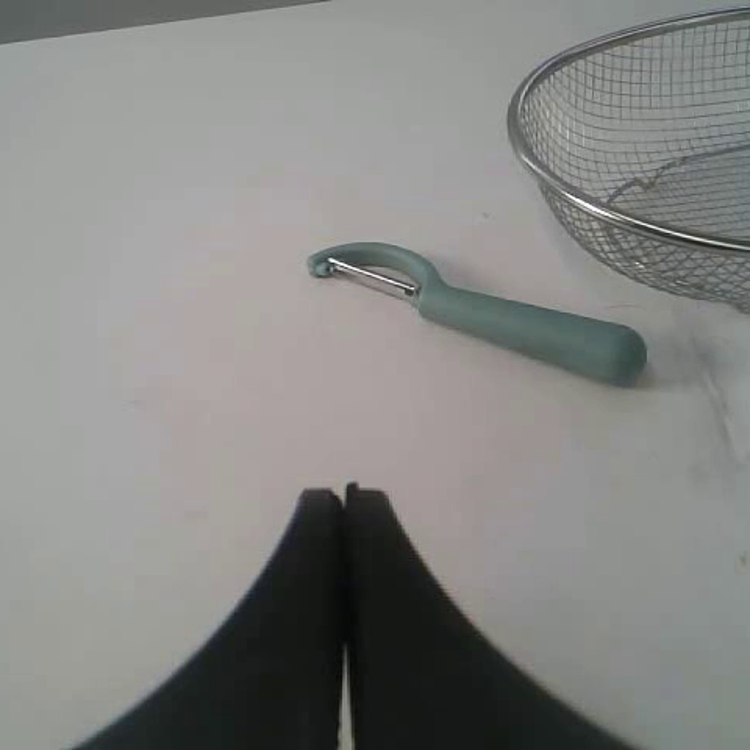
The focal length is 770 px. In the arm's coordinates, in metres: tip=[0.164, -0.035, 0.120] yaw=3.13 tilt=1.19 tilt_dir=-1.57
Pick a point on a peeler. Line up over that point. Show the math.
Peeler: at (499, 313)
Going straight down, the gripper lands: below the picture
Error right in the picture ~ 0.064 m
Error up in the picture ~ 0.181 m
Picture right, in the arm's axes = (cos(yaw), sin(yaw)) = (cos(3.13), sin(3.13)) = (-1.000, 0.012)
Picture up, in the arm's axes = (-sin(yaw), cos(yaw)) = (-0.012, -1.000)
Move = error right * picture right + error up * picture up = 0.064 * (-1.000, 0.012) + 0.181 * (-0.012, -1.000) = (-0.066, -0.180) m
New position = tip + move = (0.164, -0.035) + (-0.066, -0.180) = (0.098, -0.215) m
Length of the move = sqrt((-0.066)**2 + (-0.180)**2) = 0.192 m
Lined up before moving (within 0.02 m)? 0.192 >= 0.02, so no
